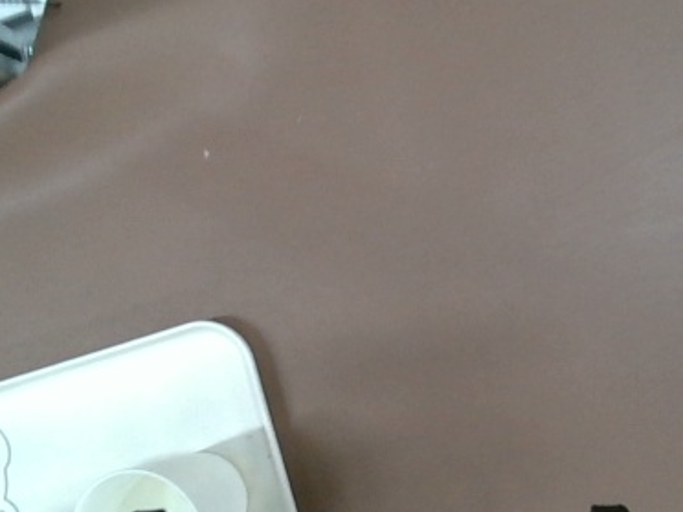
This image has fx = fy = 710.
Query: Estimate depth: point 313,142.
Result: Close to 17.6in.
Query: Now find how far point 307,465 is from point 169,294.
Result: The distance is about 5.5in.
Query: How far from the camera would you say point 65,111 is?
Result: Its depth is about 19.4in.
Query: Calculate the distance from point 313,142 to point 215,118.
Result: Around 2.6in, point to point.
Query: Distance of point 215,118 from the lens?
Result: About 18.3in from the camera.
